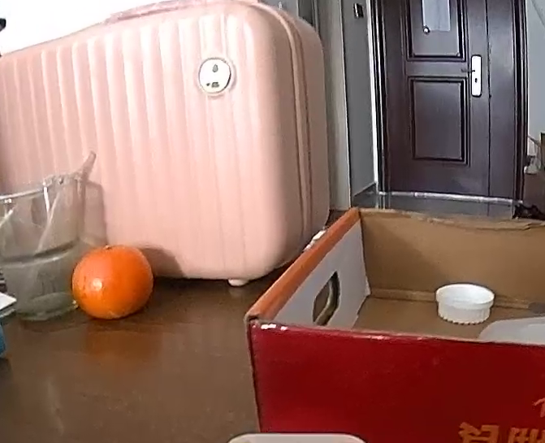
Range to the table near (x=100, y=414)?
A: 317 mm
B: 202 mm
A

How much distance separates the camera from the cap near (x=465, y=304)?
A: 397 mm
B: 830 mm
A

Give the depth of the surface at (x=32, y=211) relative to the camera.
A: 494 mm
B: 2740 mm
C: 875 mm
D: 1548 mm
A

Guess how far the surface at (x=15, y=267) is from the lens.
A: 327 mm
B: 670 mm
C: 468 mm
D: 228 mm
C

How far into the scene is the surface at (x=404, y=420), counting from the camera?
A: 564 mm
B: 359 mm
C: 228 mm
C

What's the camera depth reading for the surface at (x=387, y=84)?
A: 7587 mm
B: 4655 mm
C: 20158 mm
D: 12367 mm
B

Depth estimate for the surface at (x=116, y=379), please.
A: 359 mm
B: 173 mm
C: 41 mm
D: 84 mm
A

